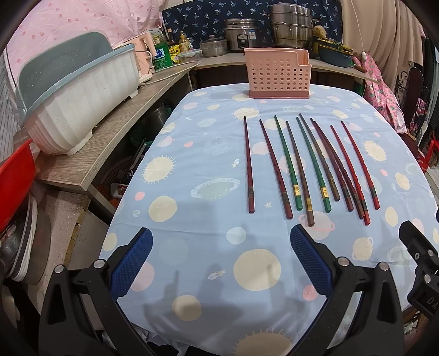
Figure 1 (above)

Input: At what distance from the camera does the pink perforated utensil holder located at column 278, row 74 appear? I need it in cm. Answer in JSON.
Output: {"estimate_cm": 38}
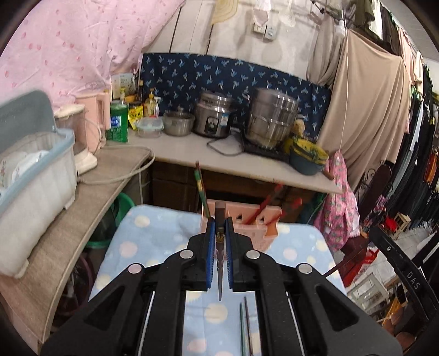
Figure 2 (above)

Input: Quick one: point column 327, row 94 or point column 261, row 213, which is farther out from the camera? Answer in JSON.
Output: {"estimate": "point column 327, row 94"}
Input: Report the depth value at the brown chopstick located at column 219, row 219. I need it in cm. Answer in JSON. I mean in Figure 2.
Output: {"estimate_cm": 12}
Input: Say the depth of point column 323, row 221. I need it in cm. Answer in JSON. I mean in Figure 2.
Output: {"estimate_cm": 95}
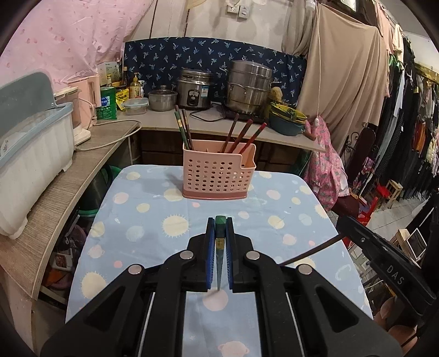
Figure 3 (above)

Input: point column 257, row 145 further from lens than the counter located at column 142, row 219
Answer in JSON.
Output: {"estimate": true}
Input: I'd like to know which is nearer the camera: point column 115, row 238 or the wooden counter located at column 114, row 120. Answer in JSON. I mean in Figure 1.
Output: {"estimate": "point column 115, row 238"}
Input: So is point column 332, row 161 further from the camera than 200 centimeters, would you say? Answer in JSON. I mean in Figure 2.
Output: {"estimate": false}
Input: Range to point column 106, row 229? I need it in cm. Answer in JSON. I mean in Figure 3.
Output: {"estimate_cm": 32}
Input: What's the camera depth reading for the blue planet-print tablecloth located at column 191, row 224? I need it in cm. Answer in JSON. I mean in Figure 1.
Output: {"estimate_cm": 22}
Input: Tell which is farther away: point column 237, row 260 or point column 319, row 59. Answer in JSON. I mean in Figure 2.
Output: {"estimate": "point column 319, row 59"}
